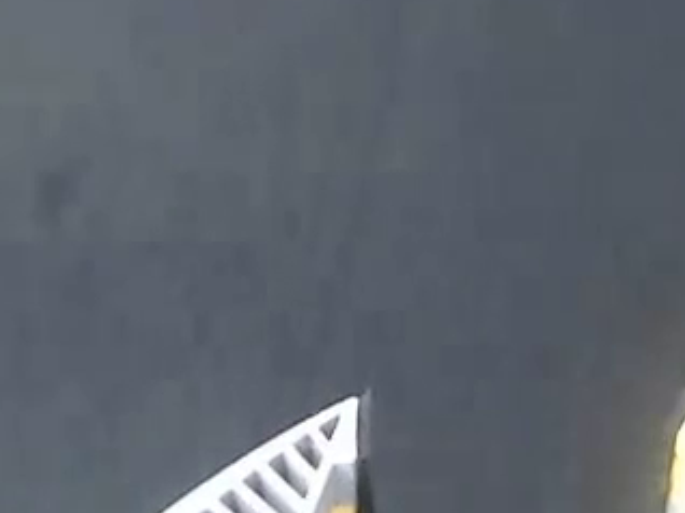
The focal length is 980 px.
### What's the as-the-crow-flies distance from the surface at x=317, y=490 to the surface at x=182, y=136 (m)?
0.242 metres.

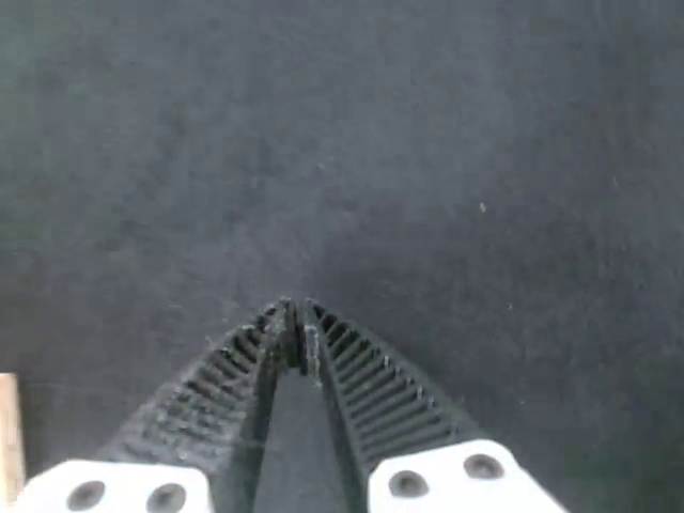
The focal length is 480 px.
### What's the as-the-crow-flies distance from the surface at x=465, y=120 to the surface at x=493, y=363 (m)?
0.073 metres.

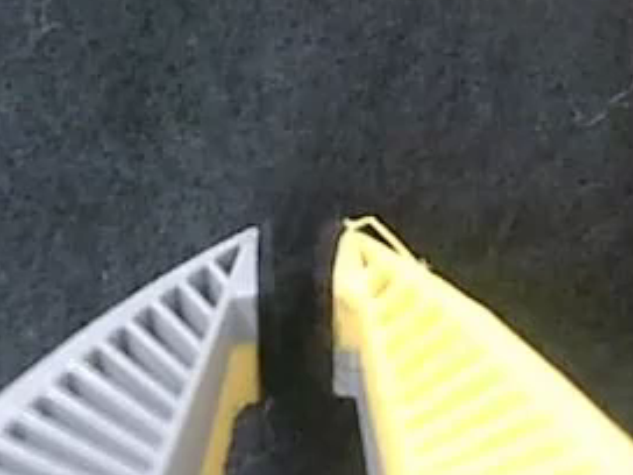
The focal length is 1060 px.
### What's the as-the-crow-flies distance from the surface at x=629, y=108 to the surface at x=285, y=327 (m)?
0.049 metres.

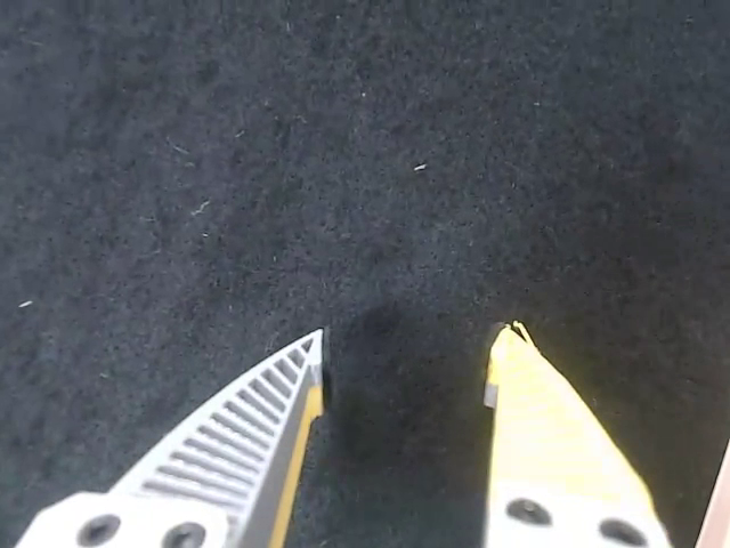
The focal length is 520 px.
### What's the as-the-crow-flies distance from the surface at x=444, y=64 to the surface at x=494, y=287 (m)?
0.066 metres.

